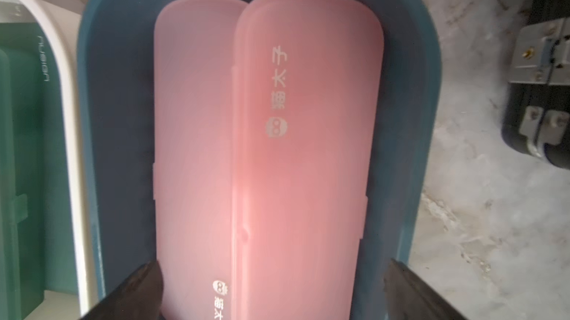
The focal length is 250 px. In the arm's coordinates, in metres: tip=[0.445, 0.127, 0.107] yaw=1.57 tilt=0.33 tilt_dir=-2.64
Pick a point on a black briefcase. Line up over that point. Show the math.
Black briefcase: at (566, 50)
Going straight down, the gripper lands at: (286, 227)
Offset right in the image: about 0.125 m
Offset up in the image: about 0.083 m
Image right, in the arm's axes = (cos(yaw), sin(yaw)) = (cos(1.57), sin(1.57)) = (0.001, 1.000)
Image up, in the arm's axes = (-sin(yaw), cos(yaw)) = (-1.000, 0.001)
Move = offset right * image right + offset up * image up = 0.125 * (0.001, 1.000) + 0.083 * (-1.000, 0.001) = (-0.083, 0.125) m
Goal = tip + move = (0.445, 0.127) + (-0.083, 0.125) = (0.362, 0.252) m
Length of the move = sqrt((-0.083)^2 + 0.125^2) = 0.150 m
Lined up to begin with (within 0.02 m)? 0.150 >= 0.02, so no
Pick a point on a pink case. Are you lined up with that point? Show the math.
Pink case: at (309, 38)
Going straight down, the gripper lands at: (286, 227)
Offset right in the image: about 0.009 m
Offset up in the image: about 0.088 m
Image right, in the arm's axes = (cos(yaw), sin(yaw)) = (cos(1.57), sin(1.57)) = (0.001, 1.000)
Image up, in the arm's axes = (-sin(yaw), cos(yaw)) = (-1.000, 0.001)
Move = offset right * image right + offset up * image up = 0.009 * (0.001, 1.000) + 0.088 * (-1.000, 0.001) = (-0.088, 0.009) m
Goal = tip + move = (0.445, 0.127) + (-0.088, 0.009) = (0.357, 0.136) m
Length of the move = sqrt((-0.088)^2 + 0.009^2) = 0.088 m
Lined up (within 0.02 m)? 0.088 >= 0.02, so no
